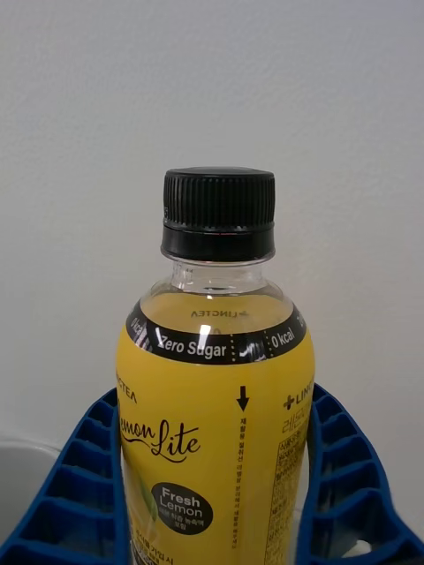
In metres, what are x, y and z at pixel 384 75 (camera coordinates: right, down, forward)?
(0.093, -0.111, 0.183)

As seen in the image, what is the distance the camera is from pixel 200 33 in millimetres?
197

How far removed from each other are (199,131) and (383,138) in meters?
0.11

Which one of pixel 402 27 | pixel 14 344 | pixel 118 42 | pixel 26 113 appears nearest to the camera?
pixel 402 27

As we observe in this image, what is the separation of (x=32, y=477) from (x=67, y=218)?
0.21 metres

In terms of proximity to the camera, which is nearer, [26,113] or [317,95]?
[317,95]

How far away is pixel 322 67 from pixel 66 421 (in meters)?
0.32

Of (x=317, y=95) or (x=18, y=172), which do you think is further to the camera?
(x=18, y=172)

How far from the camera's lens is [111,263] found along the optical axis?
250 millimetres

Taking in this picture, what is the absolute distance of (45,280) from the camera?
0.874ft

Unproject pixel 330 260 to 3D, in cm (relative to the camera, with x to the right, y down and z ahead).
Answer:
(7.5, -1.4, 21.6)

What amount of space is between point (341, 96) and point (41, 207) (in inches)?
8.26

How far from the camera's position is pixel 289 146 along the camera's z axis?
203 mm

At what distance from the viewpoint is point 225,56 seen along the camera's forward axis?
19.7cm

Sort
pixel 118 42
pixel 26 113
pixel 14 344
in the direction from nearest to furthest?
pixel 118 42 < pixel 26 113 < pixel 14 344

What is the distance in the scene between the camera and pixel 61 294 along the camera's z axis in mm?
266

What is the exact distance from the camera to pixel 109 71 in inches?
8.37

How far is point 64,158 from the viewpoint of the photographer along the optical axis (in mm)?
235

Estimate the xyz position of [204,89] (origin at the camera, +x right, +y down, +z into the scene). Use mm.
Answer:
(-4, -115, 204)

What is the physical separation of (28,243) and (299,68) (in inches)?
8.62

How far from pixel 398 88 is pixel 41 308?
28.2 cm

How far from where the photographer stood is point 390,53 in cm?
18.1

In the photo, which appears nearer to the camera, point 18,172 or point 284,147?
point 284,147
